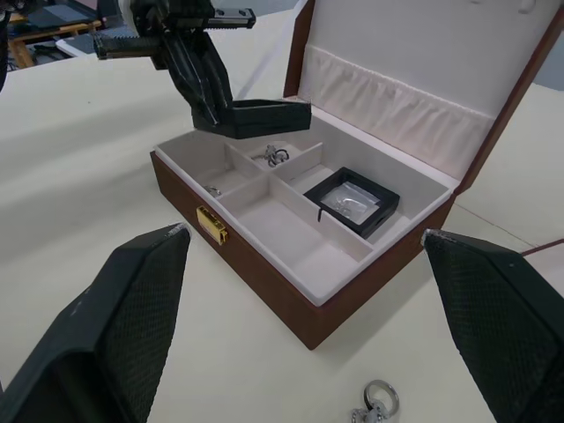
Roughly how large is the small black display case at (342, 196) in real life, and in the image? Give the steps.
True span ≈ 7.2 cm
Opposite edges: (318, 184), (387, 219)
Span in pixels = √((387 − 318)² + (219 − 184)²) = 77 px
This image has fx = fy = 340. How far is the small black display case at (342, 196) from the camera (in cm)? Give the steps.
Distance from the camera = focal length × true span / span in pixels = 340 × 7.2 / 77 = 31.8 cm
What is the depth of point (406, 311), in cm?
26.7
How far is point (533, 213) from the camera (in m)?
0.351
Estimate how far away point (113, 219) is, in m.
0.330
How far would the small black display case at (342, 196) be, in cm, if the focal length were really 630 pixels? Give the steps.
Distance from the camera = focal length × true span / span in pixels = 630 × 7.2 / 77 = 58.9 cm
